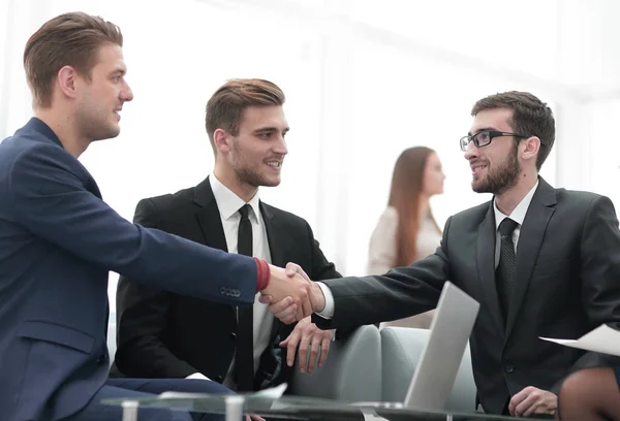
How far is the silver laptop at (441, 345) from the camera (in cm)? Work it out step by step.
Edge pixels: (464, 292), (423, 409)
Real span ≈ 26.7 cm
Span in the image = √((464 - 423)² + (409 - 292)²) = 124 px
Focal length ≈ 870 px
Depth = focal length × real span / span in the image = 870 × 26.7 / 124 = 187.3 cm
